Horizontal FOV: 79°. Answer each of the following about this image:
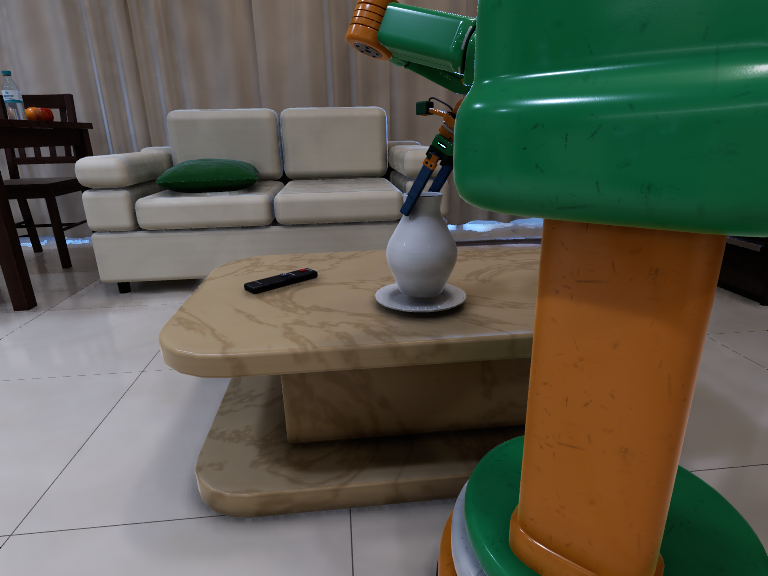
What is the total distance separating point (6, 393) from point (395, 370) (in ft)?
3.748

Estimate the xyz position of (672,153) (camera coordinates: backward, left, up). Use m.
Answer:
(-0.289, -0.180, 0.084)

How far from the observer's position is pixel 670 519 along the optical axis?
1.911 feet

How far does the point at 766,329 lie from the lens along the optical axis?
5.224 ft

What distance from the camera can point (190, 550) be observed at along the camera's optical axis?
79.0 centimetres

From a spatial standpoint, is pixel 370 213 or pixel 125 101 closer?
pixel 370 213

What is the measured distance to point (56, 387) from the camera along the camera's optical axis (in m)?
1.320

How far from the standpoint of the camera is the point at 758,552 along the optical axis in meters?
0.535

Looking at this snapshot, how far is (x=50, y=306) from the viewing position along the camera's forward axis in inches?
77.34

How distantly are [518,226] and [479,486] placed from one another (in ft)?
9.689

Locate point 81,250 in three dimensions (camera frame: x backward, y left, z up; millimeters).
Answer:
(-2943, 1918, 238)

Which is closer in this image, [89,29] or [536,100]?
[536,100]

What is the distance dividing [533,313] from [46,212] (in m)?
3.596

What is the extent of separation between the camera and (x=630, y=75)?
30.5 centimetres

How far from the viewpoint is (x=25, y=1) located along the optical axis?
277.2cm

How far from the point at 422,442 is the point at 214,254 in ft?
4.730

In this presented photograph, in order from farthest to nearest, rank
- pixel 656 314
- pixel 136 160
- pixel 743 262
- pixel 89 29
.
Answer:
pixel 89 29 → pixel 136 160 → pixel 743 262 → pixel 656 314

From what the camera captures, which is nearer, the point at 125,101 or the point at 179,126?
the point at 179,126

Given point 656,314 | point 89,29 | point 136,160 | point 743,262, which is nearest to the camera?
point 656,314

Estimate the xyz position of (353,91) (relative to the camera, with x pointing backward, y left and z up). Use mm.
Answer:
(-3013, 198, 1276)

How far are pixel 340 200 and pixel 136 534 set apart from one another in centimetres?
146.4

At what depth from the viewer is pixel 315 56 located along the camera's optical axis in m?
2.928

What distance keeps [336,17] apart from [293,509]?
9.457 ft
